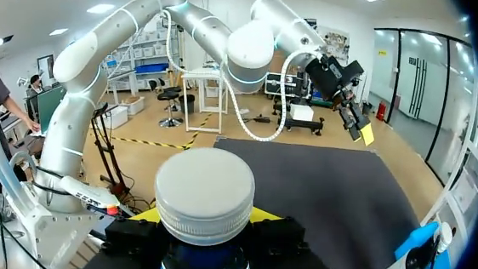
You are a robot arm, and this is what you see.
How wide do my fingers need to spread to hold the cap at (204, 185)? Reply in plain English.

Maybe 0.040 m.

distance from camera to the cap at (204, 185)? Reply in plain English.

Approximately 0.073 m.

